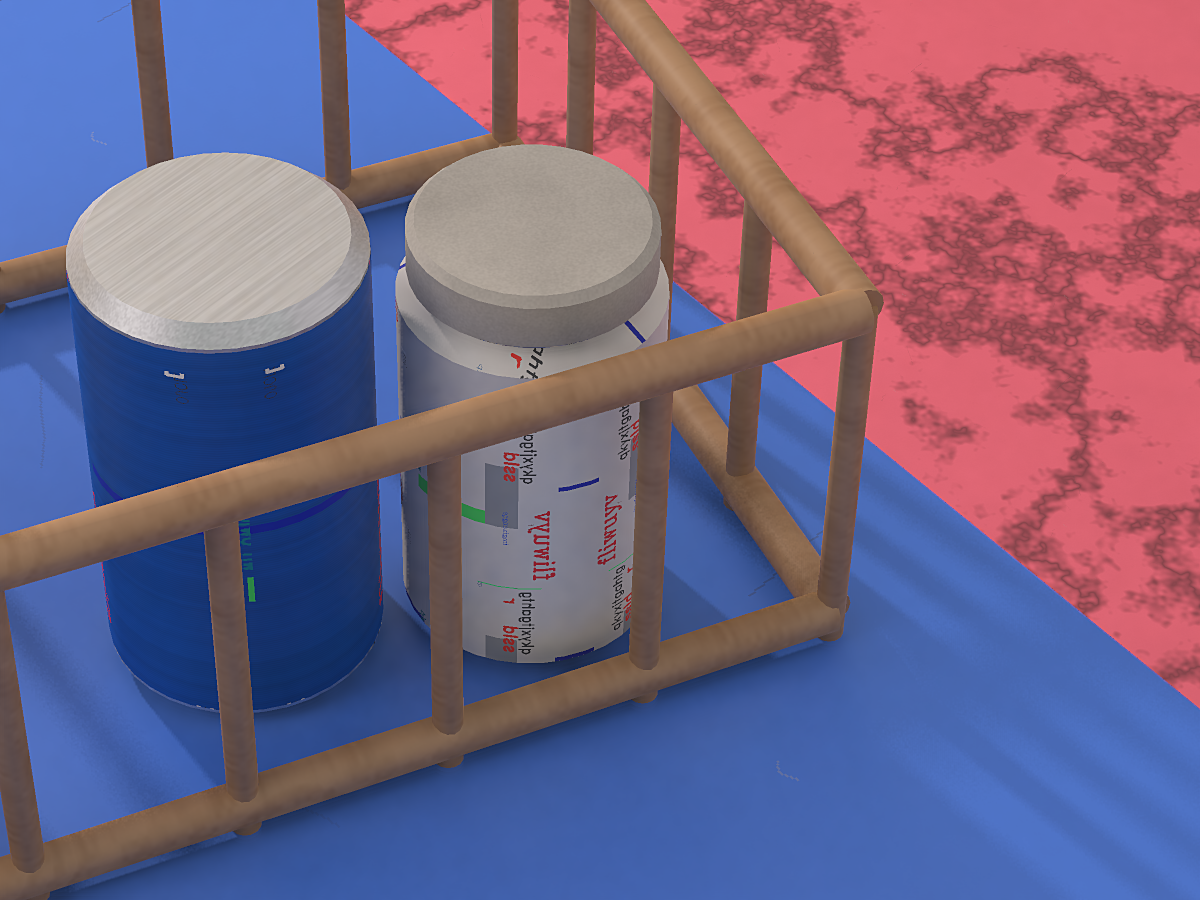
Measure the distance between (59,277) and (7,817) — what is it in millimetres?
207

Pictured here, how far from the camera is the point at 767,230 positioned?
0.737 meters

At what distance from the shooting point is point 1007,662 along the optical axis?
0.764 m

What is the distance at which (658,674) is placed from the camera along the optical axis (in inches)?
29.31

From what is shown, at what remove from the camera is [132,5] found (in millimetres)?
806

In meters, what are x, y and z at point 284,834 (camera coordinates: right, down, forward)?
(-0.072, 0.088, 0.719)

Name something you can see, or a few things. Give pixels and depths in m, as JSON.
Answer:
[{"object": "jar", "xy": [507, 316], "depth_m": 0.681}]

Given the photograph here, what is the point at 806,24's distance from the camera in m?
2.289

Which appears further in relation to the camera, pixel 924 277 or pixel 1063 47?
pixel 1063 47

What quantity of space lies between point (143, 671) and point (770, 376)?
0.634 feet

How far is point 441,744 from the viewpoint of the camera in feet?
2.384

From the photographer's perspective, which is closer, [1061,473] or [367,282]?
[367,282]

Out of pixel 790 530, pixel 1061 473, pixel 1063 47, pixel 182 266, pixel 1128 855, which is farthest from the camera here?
pixel 1063 47

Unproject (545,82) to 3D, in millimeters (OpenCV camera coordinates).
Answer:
(-39, -260, 2230)

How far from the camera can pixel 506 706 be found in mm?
733

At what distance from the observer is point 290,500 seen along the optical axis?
2.140 ft

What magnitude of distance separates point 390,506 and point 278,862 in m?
0.117

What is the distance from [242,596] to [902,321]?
1414 millimetres
